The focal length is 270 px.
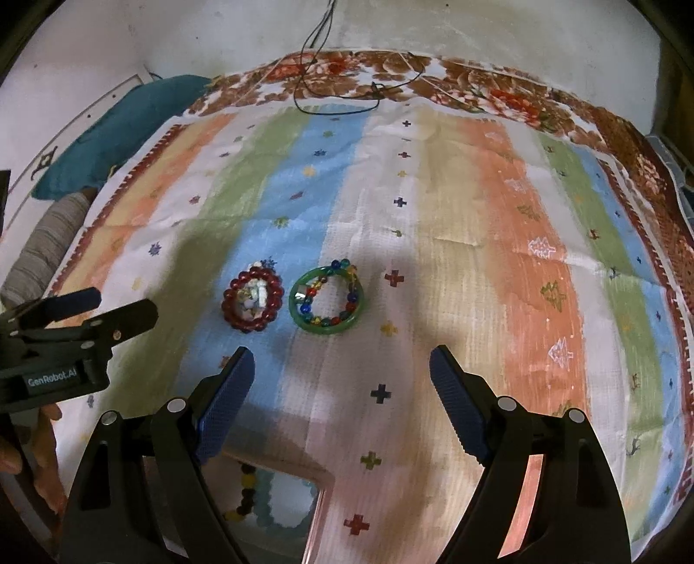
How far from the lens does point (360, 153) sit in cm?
38.8

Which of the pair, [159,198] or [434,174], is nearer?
[434,174]

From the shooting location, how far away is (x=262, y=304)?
10.20 inches

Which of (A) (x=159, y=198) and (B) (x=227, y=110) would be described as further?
(B) (x=227, y=110)

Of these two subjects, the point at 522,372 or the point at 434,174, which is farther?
the point at 434,174

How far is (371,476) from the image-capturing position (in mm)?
167

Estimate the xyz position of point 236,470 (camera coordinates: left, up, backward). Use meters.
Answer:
(0.093, -0.157, -0.171)

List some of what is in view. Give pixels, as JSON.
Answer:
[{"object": "red bead bracelet", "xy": [227, 303]}, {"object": "clear box", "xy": [321, 490]}, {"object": "green bangle", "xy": [323, 327]}]

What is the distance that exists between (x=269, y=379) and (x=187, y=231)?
24.9 cm

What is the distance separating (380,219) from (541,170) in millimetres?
350

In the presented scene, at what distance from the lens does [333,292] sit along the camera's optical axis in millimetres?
261

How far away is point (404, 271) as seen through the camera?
264mm

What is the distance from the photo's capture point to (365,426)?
0.190m

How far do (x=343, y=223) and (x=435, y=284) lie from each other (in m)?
0.126

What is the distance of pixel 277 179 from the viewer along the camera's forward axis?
37.1cm

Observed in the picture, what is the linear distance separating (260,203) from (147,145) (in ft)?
1.897

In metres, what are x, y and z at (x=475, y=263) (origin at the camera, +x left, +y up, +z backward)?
(-0.138, 0.022, -0.263)

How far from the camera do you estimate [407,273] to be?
0.862 ft
